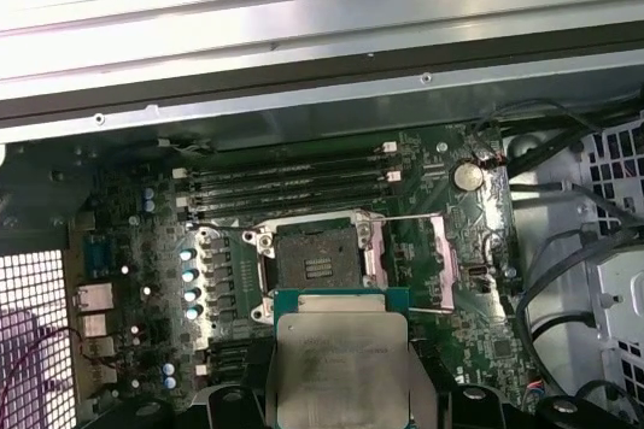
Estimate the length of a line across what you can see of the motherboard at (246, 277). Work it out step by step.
Actual size ≈ 29.9 cm
Edge pixels: (80, 286), (516, 263)
Size in the image = √((516 - 80)² + (286 - 263)²) = 437 px
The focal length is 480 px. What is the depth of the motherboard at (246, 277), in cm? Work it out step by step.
Depth = focal length · actual size / size in the image = 480 · 29.9 / 437 = 32.8 cm
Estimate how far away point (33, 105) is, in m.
0.200
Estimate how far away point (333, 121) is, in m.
0.296
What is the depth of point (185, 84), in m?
0.200
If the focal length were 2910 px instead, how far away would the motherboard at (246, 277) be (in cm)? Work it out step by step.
Depth = focal length · actual size / size in the image = 2910 · 29.9 / 437 = 199.1 cm
